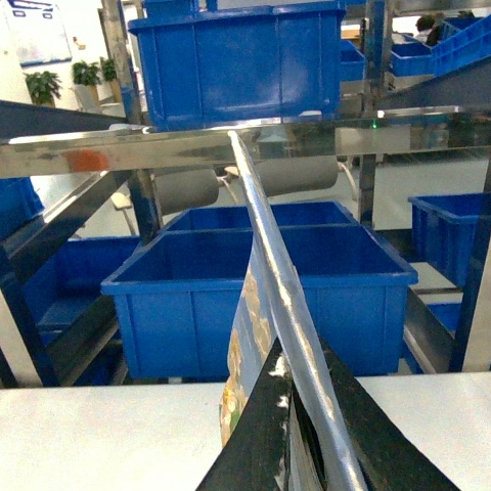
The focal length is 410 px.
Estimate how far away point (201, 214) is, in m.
1.228
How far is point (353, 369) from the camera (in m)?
0.644
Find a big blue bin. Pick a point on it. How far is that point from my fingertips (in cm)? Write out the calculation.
Where the fingertips would meet: at (294, 348), depth ≈ 10.0 cm
Big blue bin: at (255, 61), depth ≈ 66.6 cm
Forward = object depth - fingertip depth = 66.6 - 10.0 = 56.6 cm
Right of the fingertips ≈ -1.4 cm
Down from the fingertips ≈ -33.6 cm
Total distance = √(forward² + right² + down²) = √(56.6² + (-1.4)² + (-33.6)²) = 65.8 cm
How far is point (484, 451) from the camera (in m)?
0.462
